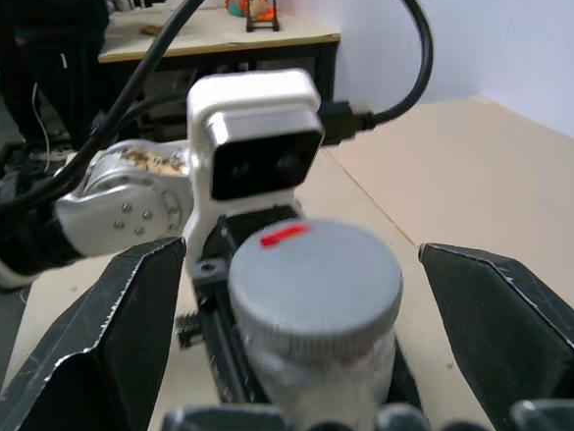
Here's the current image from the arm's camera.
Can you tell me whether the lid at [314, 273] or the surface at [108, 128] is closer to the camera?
the lid at [314, 273]
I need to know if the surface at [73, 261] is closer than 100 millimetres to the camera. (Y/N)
N
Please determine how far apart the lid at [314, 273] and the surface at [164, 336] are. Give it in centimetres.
3.8 centimetres
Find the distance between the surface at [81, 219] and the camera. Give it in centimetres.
20.1 centimetres
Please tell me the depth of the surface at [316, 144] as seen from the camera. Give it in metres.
0.145 metres
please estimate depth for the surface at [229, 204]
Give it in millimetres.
161 millimetres
